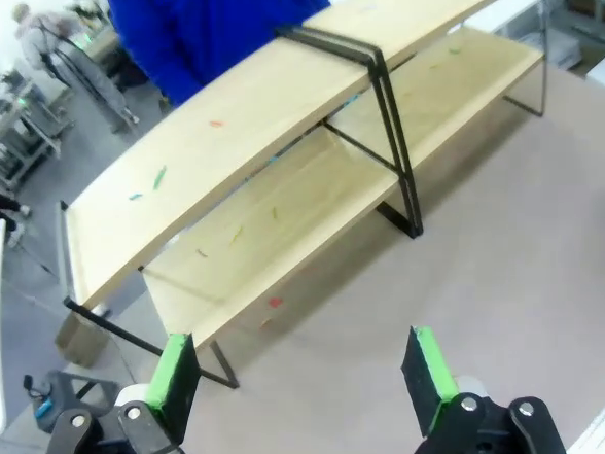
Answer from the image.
Say the depth of point (249, 75).
1) 0.703 m
2) 0.283 m
3) 0.179 m
4) 0.446 m
-> 4
Can you tell if point (76, 359) is more than 0.91 m away from the camera?
1) No
2) Yes
-> 2
Determine whether the shelves at (274, 123) or point (386, 210) is closer to the camera.
1) the shelves at (274, 123)
2) point (386, 210)
-> 1
I need the depth offset of point (87, 22) relative to point (584, 452), please.
1) 0.544 m
2) 1.160 m
3) 2.470 m
4) 5.262 m
-> 3
Let me know the depth of point (300, 97).
1) 0.381 m
2) 0.795 m
-> 1
What's the as-the-crow-flies distance from point (386, 210) to the shelves at (274, 123)?
1) 0.880 m
2) 0.565 m
3) 1.370 m
4) 0.363 m
-> 4
dist point (87, 22) to point (249, 75)?
1) 1.314 m
2) 0.796 m
3) 3.581 m
4) 2.169 m
-> 3
